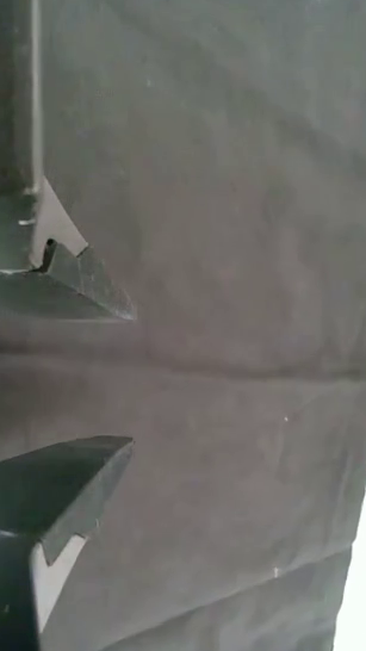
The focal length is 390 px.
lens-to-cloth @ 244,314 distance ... 169 millimeters
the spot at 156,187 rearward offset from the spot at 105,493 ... 56 millimeters
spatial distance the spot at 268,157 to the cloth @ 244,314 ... 67 millimeters
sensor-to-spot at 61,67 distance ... 118 millimeters
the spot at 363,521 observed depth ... 253 millimeters
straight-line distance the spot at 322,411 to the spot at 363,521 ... 106 millimeters
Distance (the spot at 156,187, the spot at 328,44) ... 114 millimeters
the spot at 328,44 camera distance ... 178 millimeters
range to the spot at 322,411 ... 208 millimeters
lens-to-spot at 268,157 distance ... 166 millimeters
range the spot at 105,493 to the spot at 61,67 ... 121 millimeters
